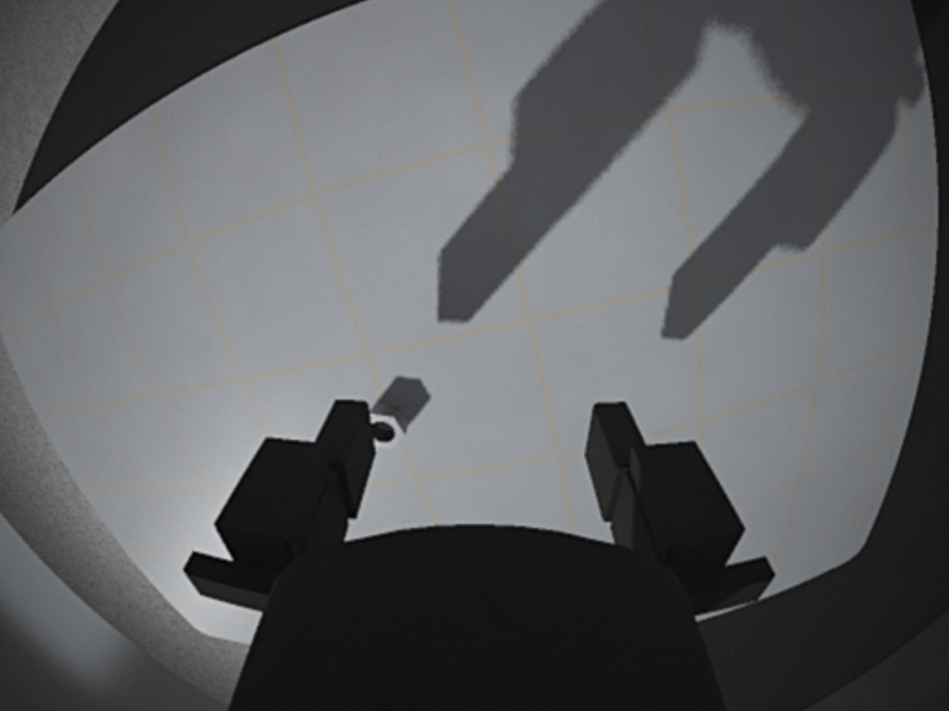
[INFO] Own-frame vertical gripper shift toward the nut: down
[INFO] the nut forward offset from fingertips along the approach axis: 1.9 cm
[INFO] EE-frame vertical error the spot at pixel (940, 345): up 1.2 cm
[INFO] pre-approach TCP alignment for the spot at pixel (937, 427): right 23.9 cm, down 3.6 cm
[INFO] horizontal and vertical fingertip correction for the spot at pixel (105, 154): left 13.5 cm, up 8.3 cm
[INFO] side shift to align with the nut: left 3.1 cm
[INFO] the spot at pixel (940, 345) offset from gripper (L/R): right 20.8 cm
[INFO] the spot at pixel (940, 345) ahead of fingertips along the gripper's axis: 1.4 cm
